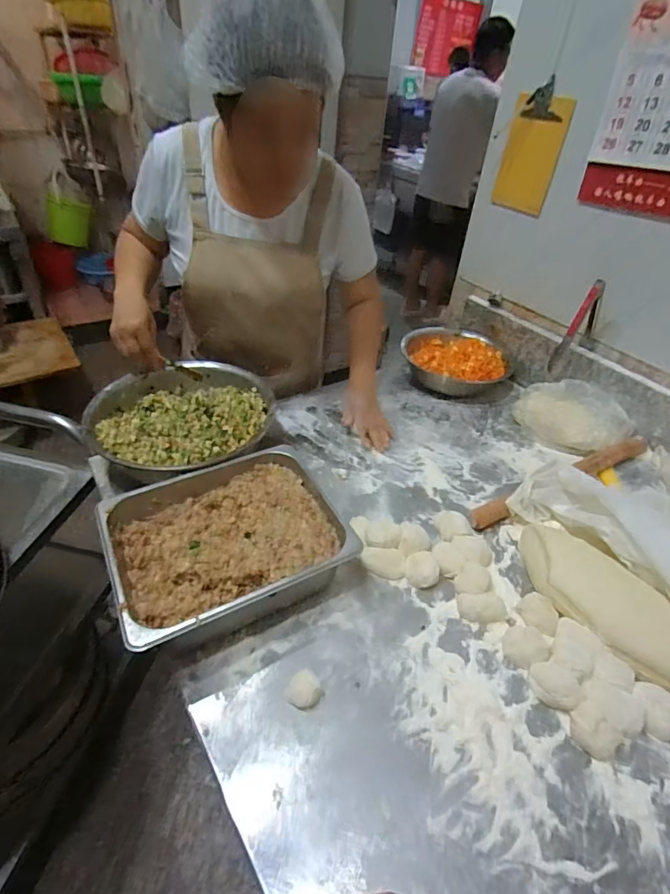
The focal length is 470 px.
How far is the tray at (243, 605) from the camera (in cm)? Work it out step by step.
Edges: (117, 614), (359, 540)
True size ≈ 38.9 cm
Size in pixels = √((359 − 117)² + (614 − 540)²) = 253 px
Depth = focal length × true size ÷ size in pixels = 470 × 38.9 ÷ 253 = 72.3 cm
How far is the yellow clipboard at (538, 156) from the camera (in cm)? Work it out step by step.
Edges: (553, 94), (514, 212)
True size ≈ 26.8 cm
Size in pixels = √((553 − 514)² + (212 − 94)²) = 124 px
Depth = focal length × true size ÷ size in pixels = 470 × 26.8 ÷ 124 = 101.6 cm
